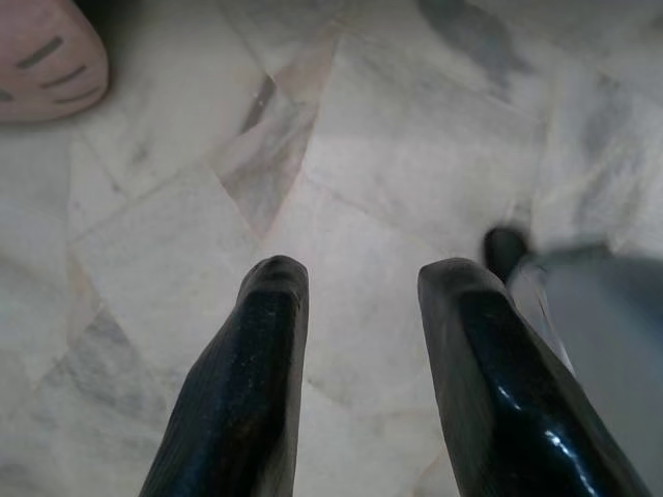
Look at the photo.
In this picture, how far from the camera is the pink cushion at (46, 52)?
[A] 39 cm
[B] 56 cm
B
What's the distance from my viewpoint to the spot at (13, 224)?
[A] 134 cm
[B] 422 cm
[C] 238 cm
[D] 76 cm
D
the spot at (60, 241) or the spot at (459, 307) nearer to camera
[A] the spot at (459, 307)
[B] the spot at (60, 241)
A
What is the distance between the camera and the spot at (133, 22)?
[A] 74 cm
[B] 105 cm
A
